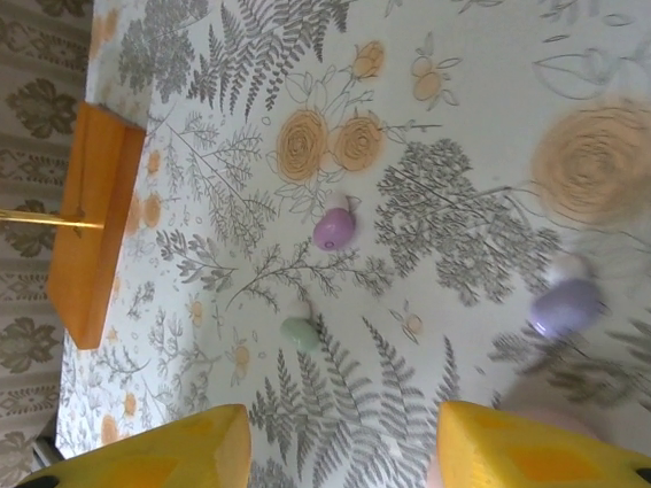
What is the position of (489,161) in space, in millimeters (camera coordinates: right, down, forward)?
(63, -32, 172)

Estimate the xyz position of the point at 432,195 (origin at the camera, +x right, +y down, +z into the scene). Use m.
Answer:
(0.045, -0.020, 0.189)

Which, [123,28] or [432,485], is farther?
[123,28]

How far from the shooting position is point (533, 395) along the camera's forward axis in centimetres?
15.5

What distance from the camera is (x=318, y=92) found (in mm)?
240

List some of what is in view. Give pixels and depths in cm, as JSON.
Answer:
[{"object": "blurry lilac bud", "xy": [565, 308], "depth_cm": 13.8}, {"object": "pale bud", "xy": [301, 331], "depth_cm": 22.3}]

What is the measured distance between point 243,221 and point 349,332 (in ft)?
0.35

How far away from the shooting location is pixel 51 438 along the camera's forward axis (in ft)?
1.86

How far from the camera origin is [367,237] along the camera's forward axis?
21.2 cm

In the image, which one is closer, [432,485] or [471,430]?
[471,430]

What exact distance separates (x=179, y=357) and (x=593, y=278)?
275 millimetres

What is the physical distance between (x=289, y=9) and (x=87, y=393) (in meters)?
0.40

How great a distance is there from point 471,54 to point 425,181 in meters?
0.05

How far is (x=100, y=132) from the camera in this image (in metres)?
0.41

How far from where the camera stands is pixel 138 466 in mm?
71

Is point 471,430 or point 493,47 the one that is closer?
point 471,430

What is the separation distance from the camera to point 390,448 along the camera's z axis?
19.5 cm

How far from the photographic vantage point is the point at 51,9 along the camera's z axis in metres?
0.53
